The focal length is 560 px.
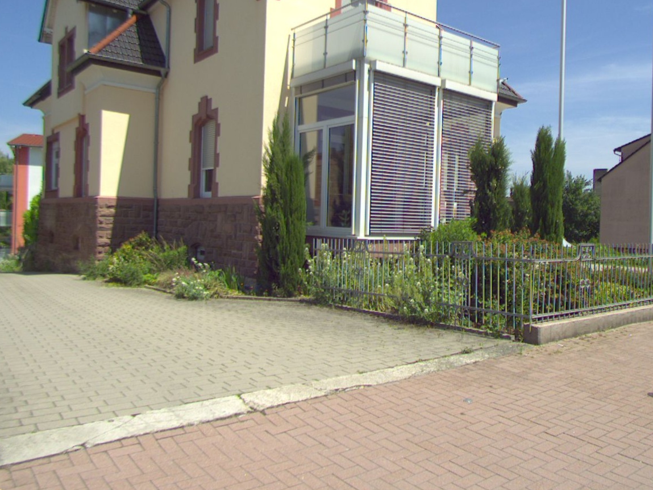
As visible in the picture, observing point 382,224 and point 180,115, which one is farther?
point 180,115

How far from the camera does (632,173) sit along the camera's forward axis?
45.7 meters

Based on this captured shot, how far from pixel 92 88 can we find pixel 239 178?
6.98 meters

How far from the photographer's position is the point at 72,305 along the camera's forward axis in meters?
10.2

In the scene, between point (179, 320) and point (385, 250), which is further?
point (385, 250)

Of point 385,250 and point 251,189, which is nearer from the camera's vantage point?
point 385,250

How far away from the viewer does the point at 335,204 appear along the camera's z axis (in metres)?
12.8

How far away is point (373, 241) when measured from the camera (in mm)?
11241

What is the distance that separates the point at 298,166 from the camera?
1090cm

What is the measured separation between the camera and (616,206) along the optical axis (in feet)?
154

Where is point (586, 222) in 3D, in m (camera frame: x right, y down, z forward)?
(34.00, -2.81, 71.26)

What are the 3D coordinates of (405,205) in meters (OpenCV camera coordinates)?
(1.99, -0.96, 14.05)

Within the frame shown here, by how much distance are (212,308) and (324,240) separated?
3.16m

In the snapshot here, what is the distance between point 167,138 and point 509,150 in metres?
11.2

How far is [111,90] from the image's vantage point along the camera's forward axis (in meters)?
17.0

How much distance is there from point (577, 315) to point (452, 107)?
8.39 m

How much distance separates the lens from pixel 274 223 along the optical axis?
37.9ft

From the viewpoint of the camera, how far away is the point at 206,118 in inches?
604

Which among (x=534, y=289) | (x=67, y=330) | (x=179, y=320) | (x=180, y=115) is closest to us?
(x=534, y=289)

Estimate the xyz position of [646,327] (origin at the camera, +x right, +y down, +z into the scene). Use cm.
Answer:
(448, 111, 761)

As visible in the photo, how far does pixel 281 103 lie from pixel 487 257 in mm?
6847

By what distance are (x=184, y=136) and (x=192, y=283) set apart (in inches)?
258

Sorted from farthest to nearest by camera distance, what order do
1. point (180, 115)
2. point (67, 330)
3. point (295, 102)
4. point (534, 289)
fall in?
point (180, 115)
point (295, 102)
point (67, 330)
point (534, 289)
